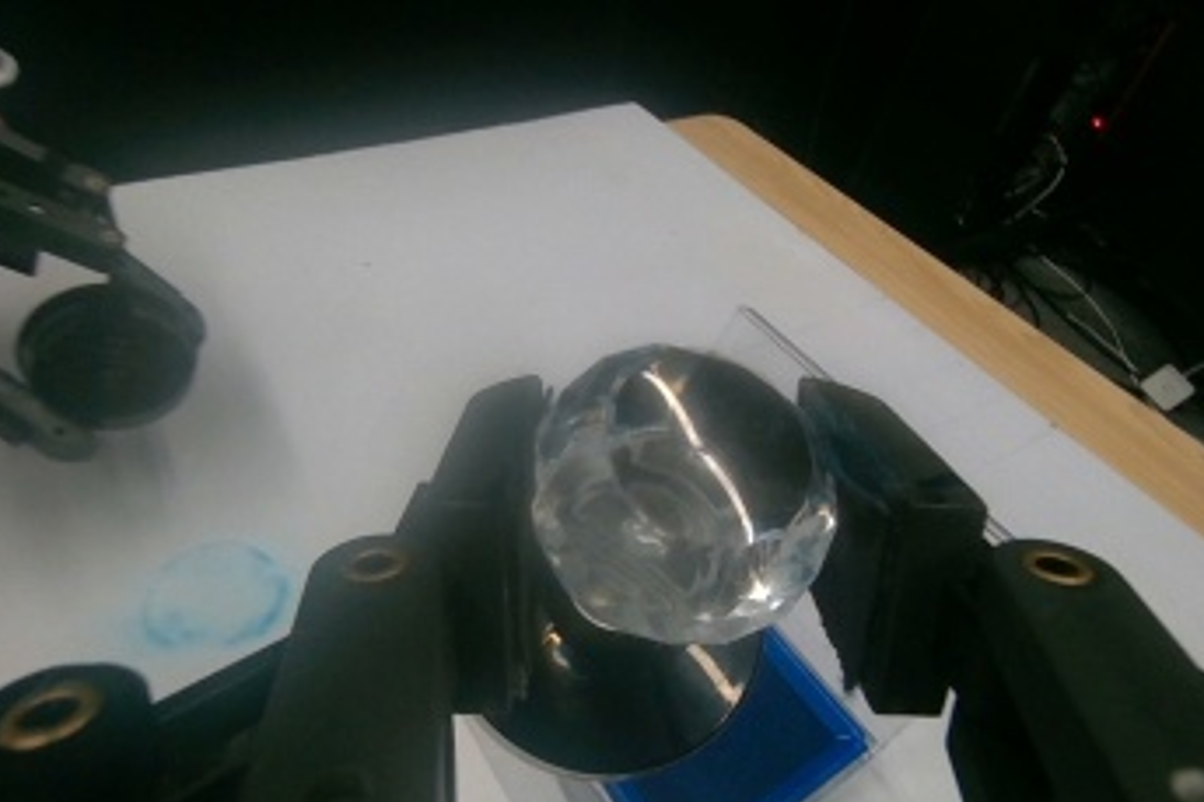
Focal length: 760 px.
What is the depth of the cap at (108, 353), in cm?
25.7
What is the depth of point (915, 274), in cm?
51.5
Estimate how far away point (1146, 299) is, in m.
1.691
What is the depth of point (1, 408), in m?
0.252
